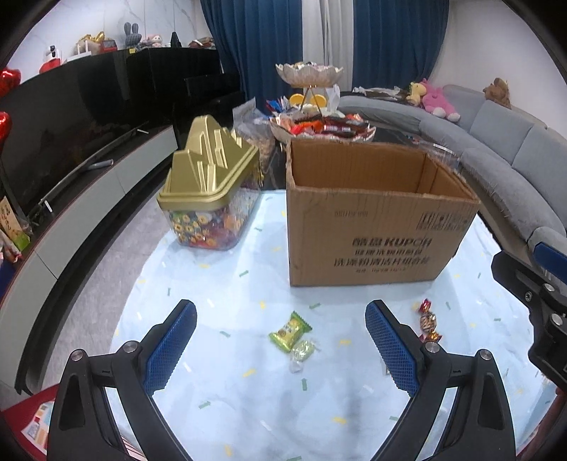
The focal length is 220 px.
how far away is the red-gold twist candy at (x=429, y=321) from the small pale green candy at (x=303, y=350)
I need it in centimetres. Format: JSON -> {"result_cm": 16.5}
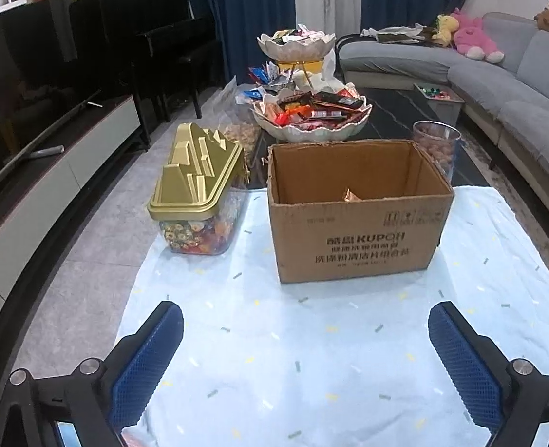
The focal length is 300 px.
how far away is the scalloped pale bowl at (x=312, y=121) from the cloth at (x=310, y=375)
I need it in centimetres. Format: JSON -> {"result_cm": 49.9}
